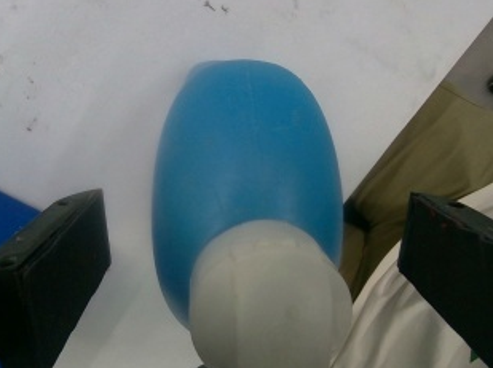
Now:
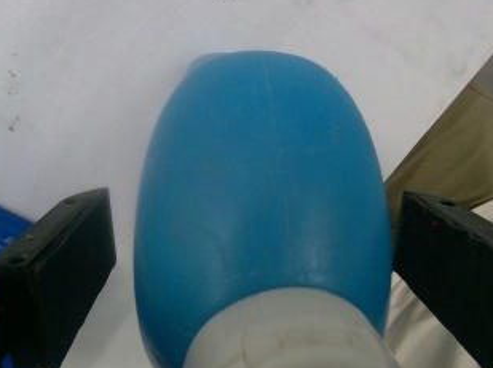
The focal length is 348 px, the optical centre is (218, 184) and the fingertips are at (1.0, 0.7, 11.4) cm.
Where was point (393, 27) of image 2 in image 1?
[369, 37]
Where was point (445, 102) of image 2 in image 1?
[418, 102]
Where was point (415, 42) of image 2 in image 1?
[389, 49]
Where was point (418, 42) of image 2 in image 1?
[392, 49]
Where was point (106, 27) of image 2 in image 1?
[114, 39]
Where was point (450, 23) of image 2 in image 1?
[420, 31]
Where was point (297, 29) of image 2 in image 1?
[284, 39]
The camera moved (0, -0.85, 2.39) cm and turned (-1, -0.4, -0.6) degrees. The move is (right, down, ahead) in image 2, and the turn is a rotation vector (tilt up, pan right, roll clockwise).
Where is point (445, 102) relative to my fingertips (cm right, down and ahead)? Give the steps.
In image 1: (418, 102)
Lens distortion: small
Corrected for the turn = (418, 102) rotated by (1, 0.4, 0.6) degrees = (423, 97)
Disparity in x = 423 − 445 = -22 px
Pixels from centre = 423 − 218 = 205 px
Depth = (focal length × move right − pixels from centre × move ahead) ÷ disparity = (348 × 0 − 205 × 2.39) ÷ (-22) = (0 − 489.95) ÷ (-22) = -489.95 ÷ (-22) = 22.3 cm
Right of the camera ≈ 14.7 cm
Down from the camera ≈ -5.3 cm
Offset = (right, down, depth) − fingertips = (14.7, -5.3, 22.3) − (1.0, 0.7, 11.4) = (13.7, -6.0, 10.9) cm
Between the fingers? no
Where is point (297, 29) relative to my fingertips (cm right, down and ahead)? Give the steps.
In image 1: (284, 39)
Lens distortion: small
Corrected for the turn = (284, 39) rotated by (1, 0.4, 0.6) degrees = (289, 32)
Disparity in x = 289 − 297 = -8 px, too small to triangulate
Depth ≈ 19.6 cm
Right of the camera = (x − centre x) × depth ÷ focal length = (297 − 218) × 19.6 ÷ 348 = 4.4 cm
Down from the camera = (y − centre y) × depth ÷ focal length = (29 − 184) × 19.6 ÷ 348 = -8.7 cm
Offset = (right, down, depth) − fingertips = (4.4, -8.7, 19.6) − (1.0, 0.7, 11.4) = (3.4, -9.4, 8.2) cm
Between the fingers? no
